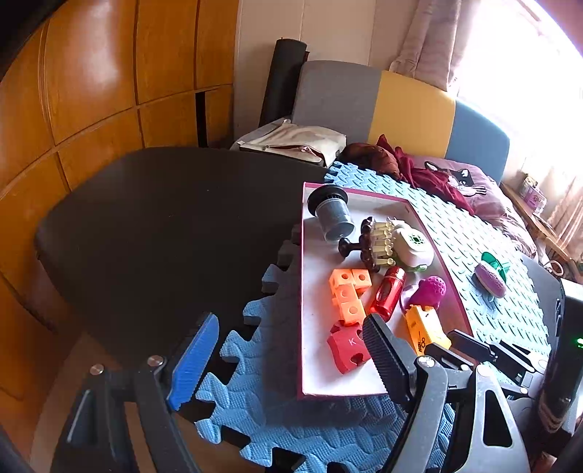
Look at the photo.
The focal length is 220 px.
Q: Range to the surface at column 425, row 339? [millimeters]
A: 177 millimeters.
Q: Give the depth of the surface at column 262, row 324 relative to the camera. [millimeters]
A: 207 millimeters.
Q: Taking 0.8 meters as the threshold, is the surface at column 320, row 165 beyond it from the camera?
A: No.
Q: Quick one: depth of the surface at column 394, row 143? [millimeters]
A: 839 millimeters.
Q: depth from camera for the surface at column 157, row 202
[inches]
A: 14.5 inches.
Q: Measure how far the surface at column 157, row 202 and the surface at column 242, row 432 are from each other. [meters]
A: 0.398 meters.
